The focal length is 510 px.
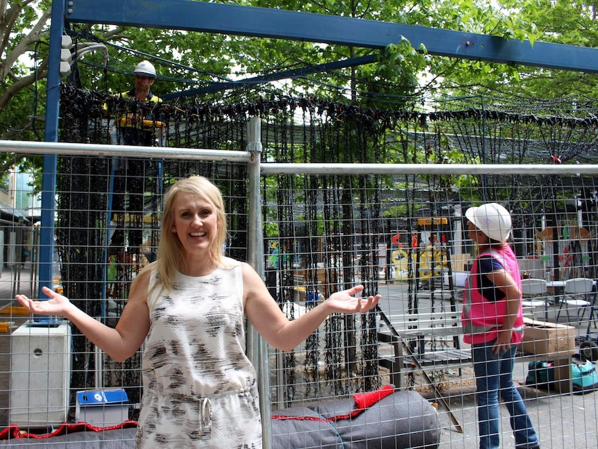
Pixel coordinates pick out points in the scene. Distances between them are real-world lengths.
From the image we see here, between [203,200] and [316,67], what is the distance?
4790mm

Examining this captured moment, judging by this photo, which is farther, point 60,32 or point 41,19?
point 41,19

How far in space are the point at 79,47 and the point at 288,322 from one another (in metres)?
6.34

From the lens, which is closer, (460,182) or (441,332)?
(441,332)

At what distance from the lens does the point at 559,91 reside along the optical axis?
44.9ft

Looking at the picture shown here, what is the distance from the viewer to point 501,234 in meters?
3.35

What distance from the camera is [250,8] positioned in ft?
17.2

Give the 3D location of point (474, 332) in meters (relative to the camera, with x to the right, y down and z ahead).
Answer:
(1.18, 0.72, 3.46)

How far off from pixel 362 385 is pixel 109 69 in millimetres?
4245

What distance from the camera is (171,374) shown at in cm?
190

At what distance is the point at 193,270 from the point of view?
2.06 m

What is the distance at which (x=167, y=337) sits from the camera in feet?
6.27

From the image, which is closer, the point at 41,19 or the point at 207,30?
the point at 207,30

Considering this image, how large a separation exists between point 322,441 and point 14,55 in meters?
12.2

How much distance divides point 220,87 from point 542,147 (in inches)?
189

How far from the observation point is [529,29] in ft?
20.9

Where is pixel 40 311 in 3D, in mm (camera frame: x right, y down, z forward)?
(-939, 318, 1865)

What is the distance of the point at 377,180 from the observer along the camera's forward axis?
17.1 feet

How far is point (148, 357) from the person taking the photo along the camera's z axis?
193 centimetres

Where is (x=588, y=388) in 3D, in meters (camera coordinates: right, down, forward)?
(3.20, 1.81, 5.68)

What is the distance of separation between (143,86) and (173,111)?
2.97ft

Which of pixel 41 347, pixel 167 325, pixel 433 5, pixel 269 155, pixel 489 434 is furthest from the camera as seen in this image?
pixel 433 5

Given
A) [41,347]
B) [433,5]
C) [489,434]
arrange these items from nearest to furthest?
[489,434] < [41,347] < [433,5]
